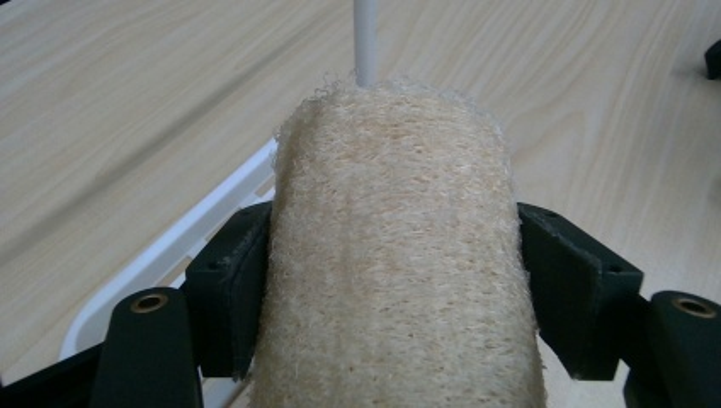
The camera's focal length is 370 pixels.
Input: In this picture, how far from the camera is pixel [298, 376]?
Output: 2.2 in
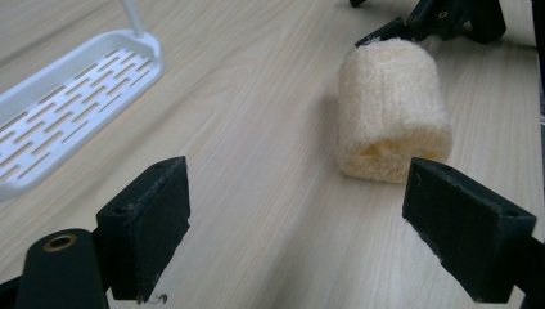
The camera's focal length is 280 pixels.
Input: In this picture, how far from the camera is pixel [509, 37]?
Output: 11.2 in
